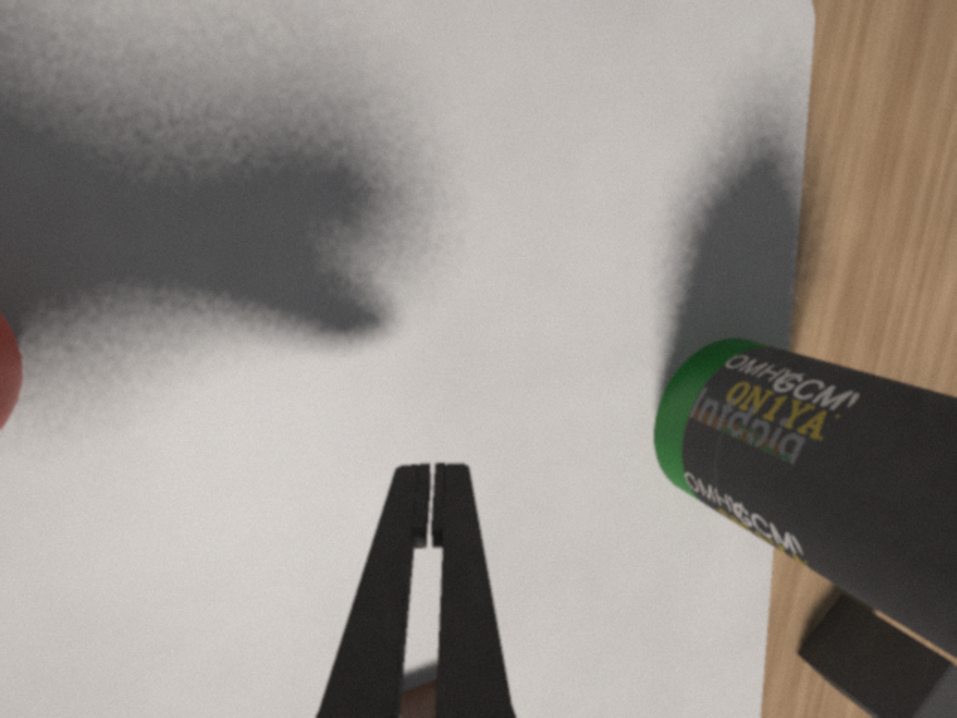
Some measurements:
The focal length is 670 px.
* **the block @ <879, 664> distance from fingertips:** 23.4 centimetres
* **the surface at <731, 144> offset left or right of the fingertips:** right 9.4 centimetres
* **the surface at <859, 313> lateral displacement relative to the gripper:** right 16.0 centimetres
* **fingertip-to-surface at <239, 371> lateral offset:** left 5.1 centimetres
